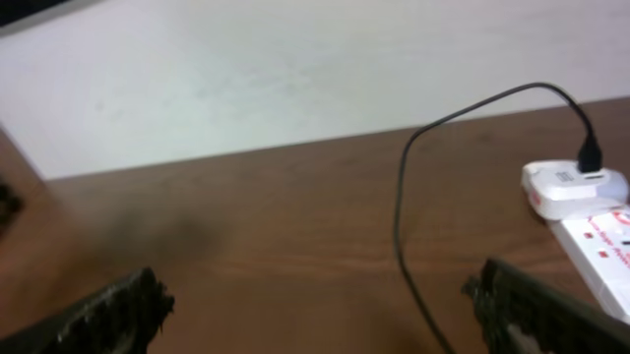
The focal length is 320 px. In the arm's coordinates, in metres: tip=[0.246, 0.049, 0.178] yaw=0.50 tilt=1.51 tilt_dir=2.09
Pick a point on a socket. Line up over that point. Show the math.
Socket: at (581, 197)
Spot straight below the gripper: below the picture
Error right in the picture ≈ 0.215 m
Error up in the picture ≈ 0.180 m
Picture right, in the arm's axes = (cos(yaw), sin(yaw)) = (cos(0.50), sin(0.50)) = (0.878, 0.479)
Picture up, in the arm's axes = (-sin(yaw), cos(yaw)) = (-0.479, 0.878)
Move = error right × picture right + error up × picture up = 0.215 × (0.878, 0.479) + 0.180 × (-0.479, 0.878) = (0.103, 0.261) m
Target = tip + move = (0.246, 0.049) + (0.103, 0.261) = (0.349, 0.310) m
Distance to move = √(0.103² + 0.261²) = 0.281 m
Lined up before moving (within 0.02 m)? 0.281 ≥ 0.02, so no
